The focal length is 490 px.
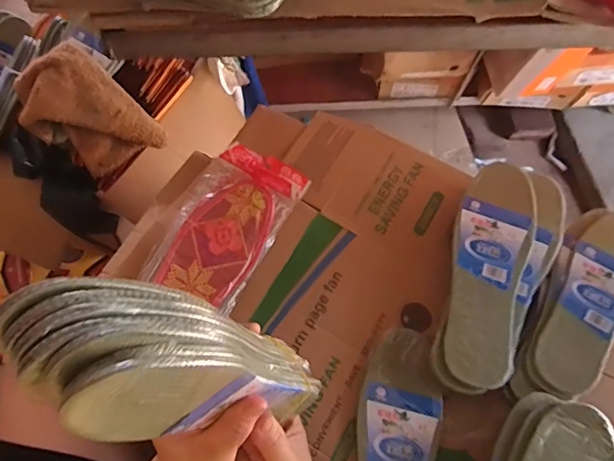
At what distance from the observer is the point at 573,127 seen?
1.279 meters

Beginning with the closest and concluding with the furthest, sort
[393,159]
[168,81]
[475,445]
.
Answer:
1. [475,445]
2. [393,159]
3. [168,81]

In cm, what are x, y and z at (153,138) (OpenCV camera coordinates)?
(-23.7, -14.1, 72.9)

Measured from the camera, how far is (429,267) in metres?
0.568

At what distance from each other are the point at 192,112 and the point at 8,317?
73.1 centimetres

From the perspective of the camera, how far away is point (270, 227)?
53.6cm

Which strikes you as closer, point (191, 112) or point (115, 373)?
point (115, 373)

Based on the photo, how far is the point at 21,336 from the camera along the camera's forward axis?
0.200m

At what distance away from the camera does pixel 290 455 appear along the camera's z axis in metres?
0.358

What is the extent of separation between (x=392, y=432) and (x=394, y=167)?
305mm

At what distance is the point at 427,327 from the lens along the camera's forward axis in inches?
21.21

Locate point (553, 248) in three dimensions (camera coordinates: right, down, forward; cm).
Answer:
(26.0, 1.9, 55.7)

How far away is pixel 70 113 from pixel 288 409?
21.12 inches

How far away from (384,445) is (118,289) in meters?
0.346

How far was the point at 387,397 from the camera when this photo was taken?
495 millimetres

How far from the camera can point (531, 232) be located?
553 millimetres

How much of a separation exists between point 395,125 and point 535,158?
0.348m

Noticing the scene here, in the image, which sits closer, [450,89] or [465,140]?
[450,89]

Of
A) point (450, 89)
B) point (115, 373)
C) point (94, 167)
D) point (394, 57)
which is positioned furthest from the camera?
point (450, 89)

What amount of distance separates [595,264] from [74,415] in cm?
53.1

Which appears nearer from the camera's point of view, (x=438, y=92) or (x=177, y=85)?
(x=177, y=85)

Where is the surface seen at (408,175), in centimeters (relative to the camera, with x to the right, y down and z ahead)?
(12.2, -6.8, 61.7)

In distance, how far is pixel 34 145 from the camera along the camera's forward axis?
0.711 meters
